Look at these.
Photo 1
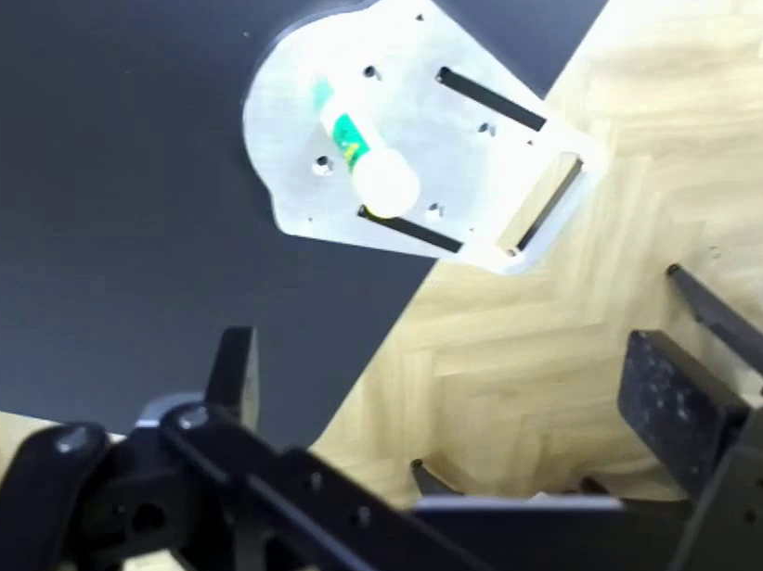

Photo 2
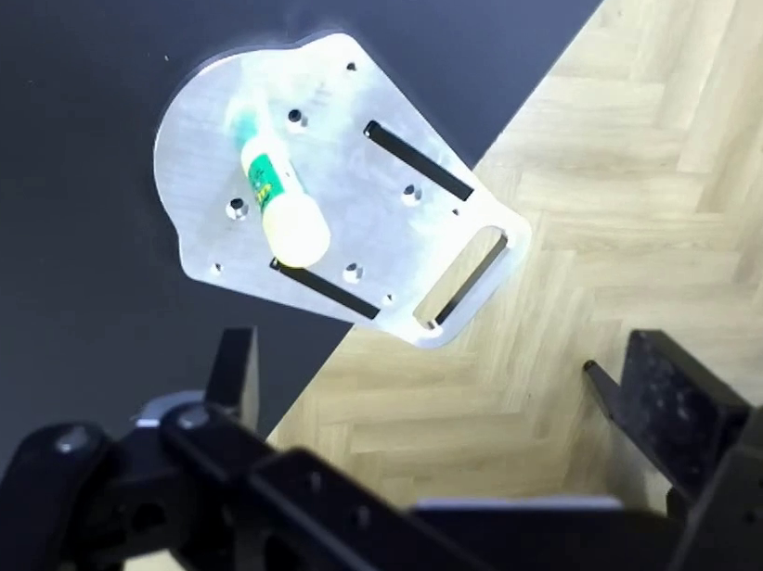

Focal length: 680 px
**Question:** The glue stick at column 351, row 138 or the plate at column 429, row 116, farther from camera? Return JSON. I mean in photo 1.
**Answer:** {"value": "plate"}

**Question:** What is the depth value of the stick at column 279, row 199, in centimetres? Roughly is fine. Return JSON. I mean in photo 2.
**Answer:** {"value_cm": 36}

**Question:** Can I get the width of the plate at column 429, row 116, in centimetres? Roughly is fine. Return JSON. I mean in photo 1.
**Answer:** {"value_cm": 18}

